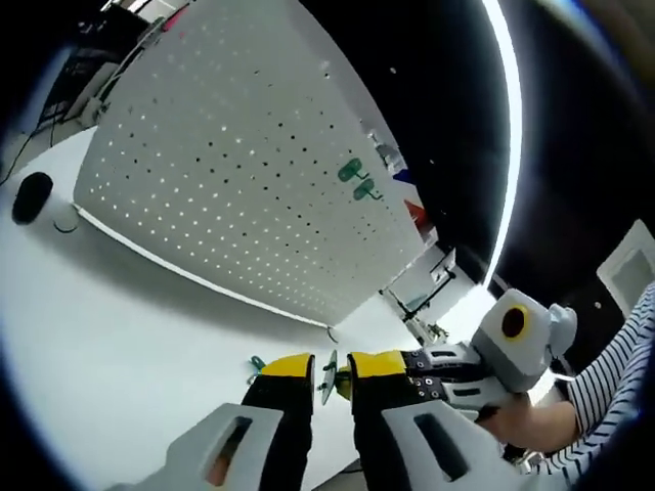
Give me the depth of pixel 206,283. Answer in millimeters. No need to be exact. 346 mm
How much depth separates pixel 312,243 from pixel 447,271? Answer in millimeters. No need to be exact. 1645 mm
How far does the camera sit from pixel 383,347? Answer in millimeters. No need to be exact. 892 mm
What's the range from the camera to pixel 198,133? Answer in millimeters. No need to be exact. 201 mm
